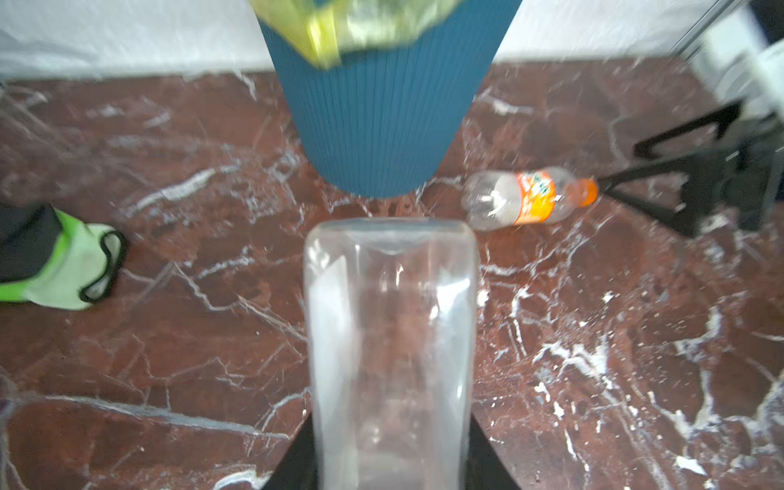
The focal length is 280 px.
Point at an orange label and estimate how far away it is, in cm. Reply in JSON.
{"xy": [537, 186], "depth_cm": 30.2}
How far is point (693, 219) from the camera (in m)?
0.21
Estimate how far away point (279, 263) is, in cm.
30.2
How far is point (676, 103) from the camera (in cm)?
48.2
